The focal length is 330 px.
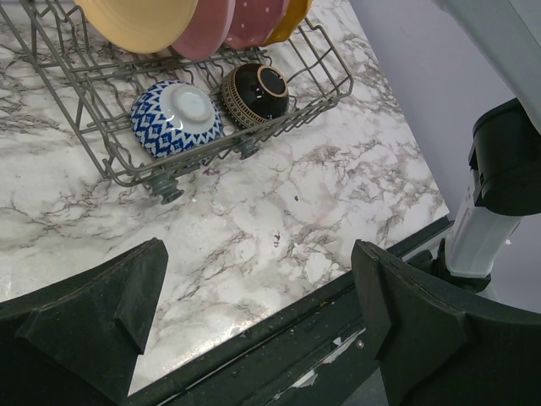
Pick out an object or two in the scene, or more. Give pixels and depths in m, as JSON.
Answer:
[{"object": "brown bowl", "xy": [255, 94], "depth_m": 0.467}, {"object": "blue patterned bowl", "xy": [176, 117], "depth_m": 0.381}]

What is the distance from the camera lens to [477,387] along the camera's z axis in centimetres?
6.5

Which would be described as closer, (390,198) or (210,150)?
(210,150)

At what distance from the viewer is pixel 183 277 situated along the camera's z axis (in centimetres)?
38.9

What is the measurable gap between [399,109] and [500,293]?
506 mm

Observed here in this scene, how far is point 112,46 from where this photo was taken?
433 millimetres

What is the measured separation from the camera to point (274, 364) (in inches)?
16.45

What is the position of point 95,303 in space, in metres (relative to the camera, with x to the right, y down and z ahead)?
(-0.050, 0.027, 0.093)

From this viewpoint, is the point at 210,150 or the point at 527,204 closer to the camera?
the point at 527,204

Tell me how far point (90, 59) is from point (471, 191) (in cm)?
48.6

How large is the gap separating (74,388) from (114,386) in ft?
0.076

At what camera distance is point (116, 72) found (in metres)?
0.419

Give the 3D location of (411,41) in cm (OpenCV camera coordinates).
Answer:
(33.8, -40.5, 80.4)

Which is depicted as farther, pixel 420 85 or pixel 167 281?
pixel 420 85

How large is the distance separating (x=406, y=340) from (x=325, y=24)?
80.8cm

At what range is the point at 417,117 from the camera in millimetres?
835

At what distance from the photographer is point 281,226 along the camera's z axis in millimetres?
495

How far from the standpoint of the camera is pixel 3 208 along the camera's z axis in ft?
1.028
